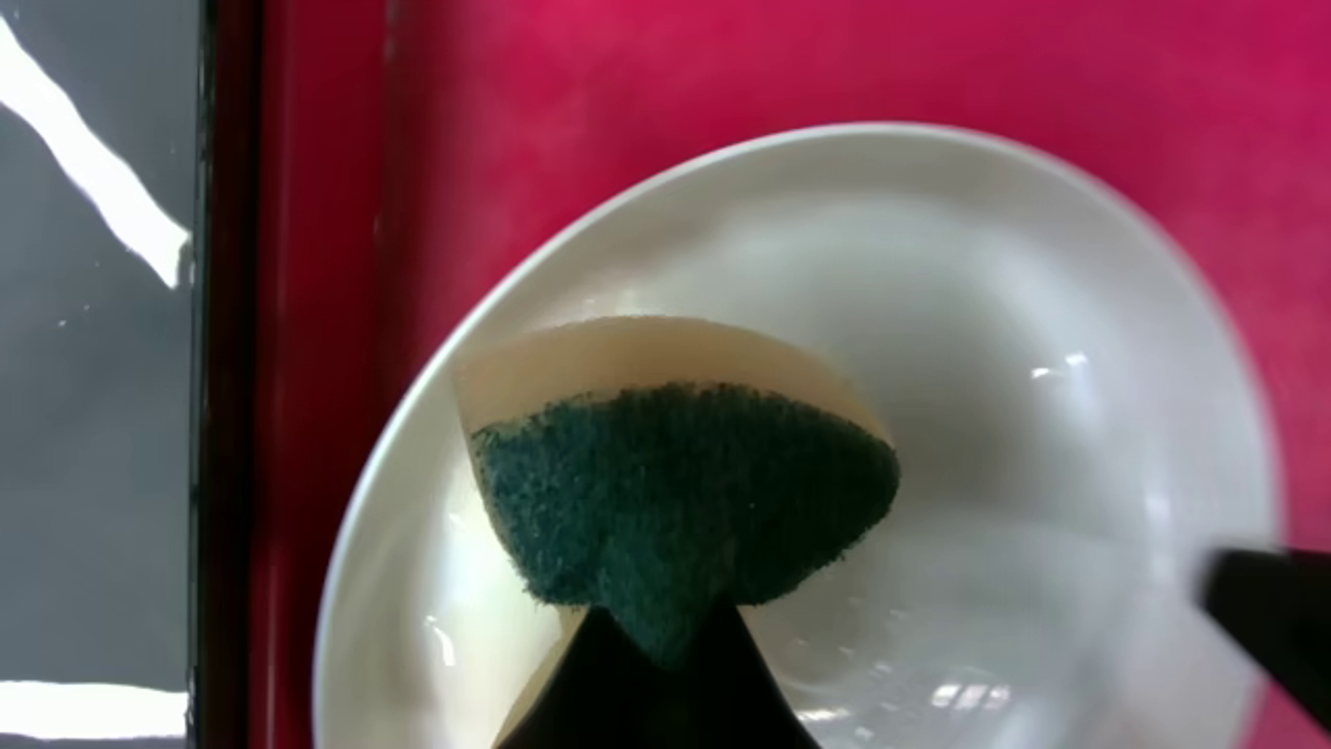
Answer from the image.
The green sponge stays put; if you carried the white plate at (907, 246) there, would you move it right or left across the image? left
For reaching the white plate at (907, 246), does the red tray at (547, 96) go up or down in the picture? down
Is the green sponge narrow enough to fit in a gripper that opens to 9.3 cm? yes
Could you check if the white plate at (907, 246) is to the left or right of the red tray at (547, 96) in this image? right
